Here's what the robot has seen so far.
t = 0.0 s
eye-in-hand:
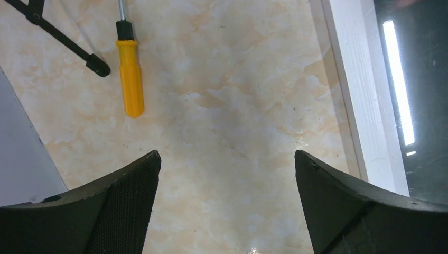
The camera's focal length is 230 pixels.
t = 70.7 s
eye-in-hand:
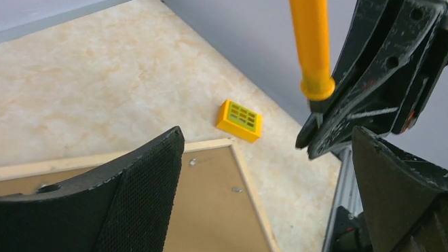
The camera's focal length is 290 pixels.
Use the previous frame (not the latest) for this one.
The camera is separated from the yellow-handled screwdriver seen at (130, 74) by 212 millimeters.
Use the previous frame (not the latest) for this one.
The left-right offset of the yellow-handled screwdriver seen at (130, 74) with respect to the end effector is 91 millimeters to the left.
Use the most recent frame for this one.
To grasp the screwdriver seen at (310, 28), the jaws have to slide right.
